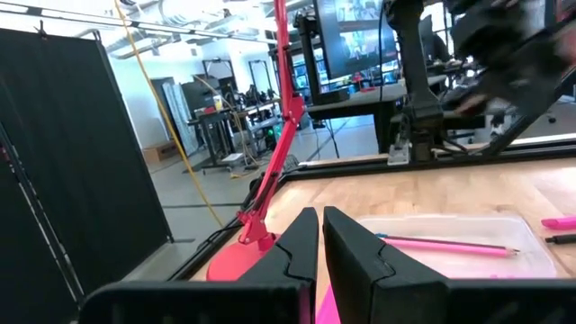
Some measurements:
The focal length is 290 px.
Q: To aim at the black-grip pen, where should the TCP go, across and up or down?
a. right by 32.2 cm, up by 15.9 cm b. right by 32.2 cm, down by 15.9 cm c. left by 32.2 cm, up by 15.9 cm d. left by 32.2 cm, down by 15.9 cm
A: b
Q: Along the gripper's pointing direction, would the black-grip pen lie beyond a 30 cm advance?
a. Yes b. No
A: b
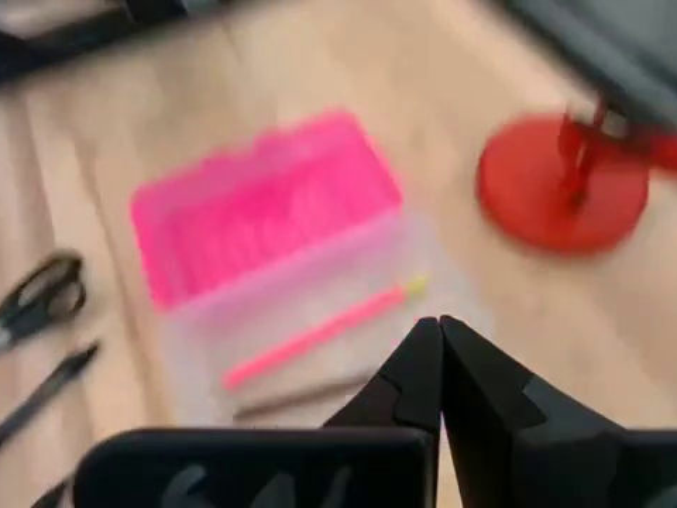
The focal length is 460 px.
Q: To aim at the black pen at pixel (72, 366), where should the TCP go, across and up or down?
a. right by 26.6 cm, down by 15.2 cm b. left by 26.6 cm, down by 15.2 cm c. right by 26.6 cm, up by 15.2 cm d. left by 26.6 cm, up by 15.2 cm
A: b
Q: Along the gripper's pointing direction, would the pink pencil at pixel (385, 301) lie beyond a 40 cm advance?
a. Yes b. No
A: b
